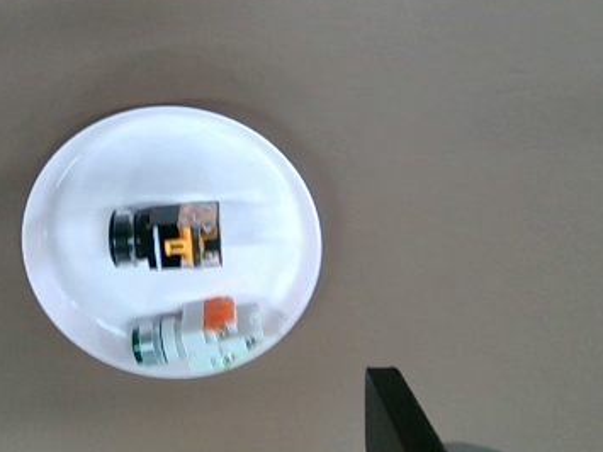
Query: What's the sideways correction so the jaws line up with the plate located at <68, 276>? Roughly is fine.
Result: 3 in to the left
Query: Would the switch located at <167, 237> remain out ahead of the end effector after it moves 20 in forward?
Result: No
Query: You're trying to reach the switch located at <167, 237>. Move left or right?
Result: Left
Query: Depth of the plate located at <68, 276> from the viewer? Roughly is fine.
Result: 17 in
